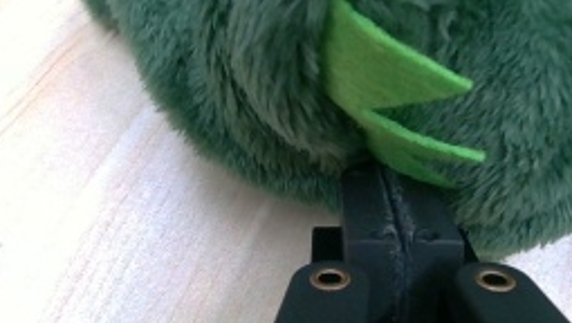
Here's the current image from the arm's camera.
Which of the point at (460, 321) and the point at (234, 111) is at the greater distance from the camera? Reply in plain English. The point at (234, 111) is more distant.
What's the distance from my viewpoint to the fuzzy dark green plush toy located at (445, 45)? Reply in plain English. I'd say 8.6 centimeters.
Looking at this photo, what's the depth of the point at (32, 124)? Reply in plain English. The camera is 13.8 centimeters from the point at (32, 124).
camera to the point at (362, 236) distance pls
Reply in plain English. 7.6 centimeters.
